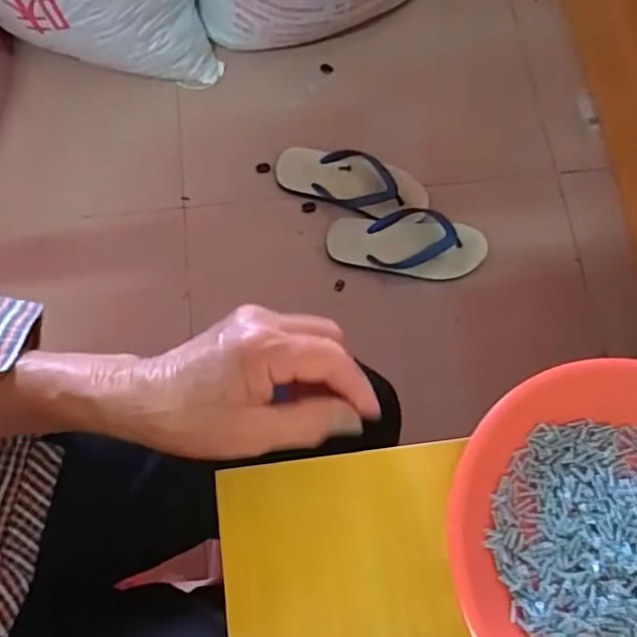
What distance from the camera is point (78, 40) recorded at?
902mm

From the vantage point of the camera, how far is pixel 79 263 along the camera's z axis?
91.6 centimetres

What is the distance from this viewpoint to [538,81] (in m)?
1.03

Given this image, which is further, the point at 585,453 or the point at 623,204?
the point at 623,204

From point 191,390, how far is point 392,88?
928 millimetres

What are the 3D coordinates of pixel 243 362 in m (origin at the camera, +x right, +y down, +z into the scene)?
(-0.036, 0.021, 0.297)

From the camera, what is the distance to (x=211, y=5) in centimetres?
95.5

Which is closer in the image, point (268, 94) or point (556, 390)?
point (556, 390)

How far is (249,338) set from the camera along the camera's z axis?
0.30m

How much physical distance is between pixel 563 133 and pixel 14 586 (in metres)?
0.99

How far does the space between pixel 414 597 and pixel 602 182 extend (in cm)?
82.7

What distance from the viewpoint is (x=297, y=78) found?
3.349 ft

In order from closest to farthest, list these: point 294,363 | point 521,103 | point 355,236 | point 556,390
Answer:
point 294,363
point 556,390
point 355,236
point 521,103

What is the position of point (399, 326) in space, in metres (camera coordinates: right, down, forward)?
(0.124, 0.012, 0.935)

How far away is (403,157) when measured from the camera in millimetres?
1097

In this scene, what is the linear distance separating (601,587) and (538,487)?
5.8 cm

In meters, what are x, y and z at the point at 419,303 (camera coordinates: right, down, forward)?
(0.153, -0.022, 0.923)

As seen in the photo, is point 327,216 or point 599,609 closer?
point 599,609

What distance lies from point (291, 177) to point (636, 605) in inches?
29.77

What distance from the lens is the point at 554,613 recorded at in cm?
32.3

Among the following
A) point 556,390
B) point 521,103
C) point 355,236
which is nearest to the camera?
point 556,390

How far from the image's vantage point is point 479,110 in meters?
1.07

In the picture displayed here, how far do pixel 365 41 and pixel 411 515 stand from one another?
917mm
